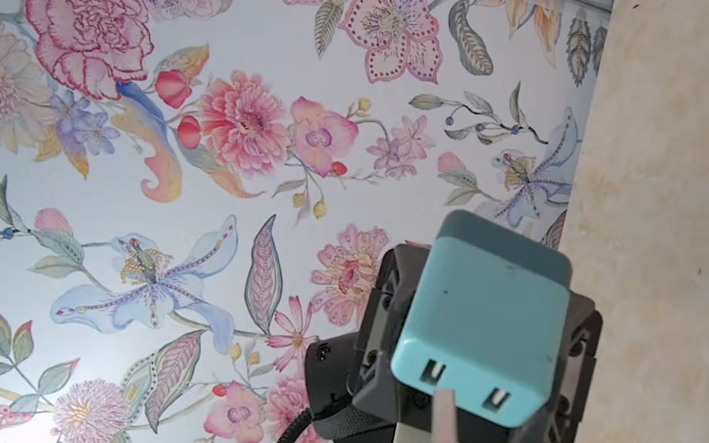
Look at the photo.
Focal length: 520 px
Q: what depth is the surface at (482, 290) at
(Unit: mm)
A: About 128 mm.
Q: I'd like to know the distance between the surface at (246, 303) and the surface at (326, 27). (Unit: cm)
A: It's about 38.7 cm.
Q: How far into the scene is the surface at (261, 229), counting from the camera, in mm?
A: I'd say 791 mm.
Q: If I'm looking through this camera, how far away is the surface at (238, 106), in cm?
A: The surface at (238, 106) sits about 78.1 cm away.
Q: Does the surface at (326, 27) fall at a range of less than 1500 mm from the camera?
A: Yes.
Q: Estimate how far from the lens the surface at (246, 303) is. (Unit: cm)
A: Estimated at 79.6 cm.
